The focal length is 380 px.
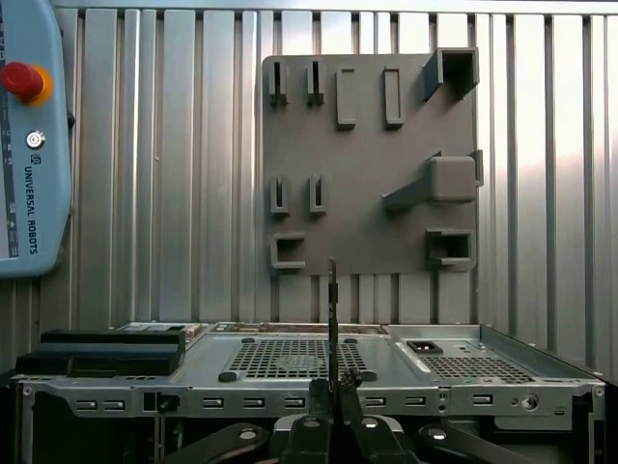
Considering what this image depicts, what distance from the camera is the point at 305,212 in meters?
0.373

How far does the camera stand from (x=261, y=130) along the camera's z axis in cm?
37.8

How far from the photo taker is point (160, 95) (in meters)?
0.379

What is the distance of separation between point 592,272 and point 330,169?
28.2 centimetres

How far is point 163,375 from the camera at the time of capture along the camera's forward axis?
223mm

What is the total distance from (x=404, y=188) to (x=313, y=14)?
219 millimetres

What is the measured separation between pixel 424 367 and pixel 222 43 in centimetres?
35.0

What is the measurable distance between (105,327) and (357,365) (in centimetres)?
26.2

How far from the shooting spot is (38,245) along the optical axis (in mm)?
341

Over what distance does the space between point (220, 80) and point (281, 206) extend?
0.470ft

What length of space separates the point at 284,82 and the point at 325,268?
0.587 feet

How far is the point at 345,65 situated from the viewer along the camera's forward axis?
37.5cm

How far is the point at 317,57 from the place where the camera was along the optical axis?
0.375 metres

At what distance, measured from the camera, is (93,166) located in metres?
0.376

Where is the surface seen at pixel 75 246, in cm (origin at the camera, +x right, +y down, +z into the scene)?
(-22.9, 0.9, 37.5)

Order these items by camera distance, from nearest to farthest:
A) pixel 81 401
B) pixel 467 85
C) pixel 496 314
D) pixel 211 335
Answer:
pixel 81 401 → pixel 211 335 → pixel 467 85 → pixel 496 314

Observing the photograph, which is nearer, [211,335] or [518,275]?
[211,335]

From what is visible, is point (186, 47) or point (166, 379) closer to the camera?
point (166, 379)

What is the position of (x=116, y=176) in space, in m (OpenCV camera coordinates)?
(-0.189, -0.060, 0.376)

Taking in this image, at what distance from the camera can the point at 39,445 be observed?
21.5cm

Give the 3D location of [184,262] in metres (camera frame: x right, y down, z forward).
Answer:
(-0.120, 0.025, 0.376)

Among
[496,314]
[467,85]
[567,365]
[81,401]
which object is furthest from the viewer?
[496,314]

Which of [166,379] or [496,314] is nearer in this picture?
[166,379]
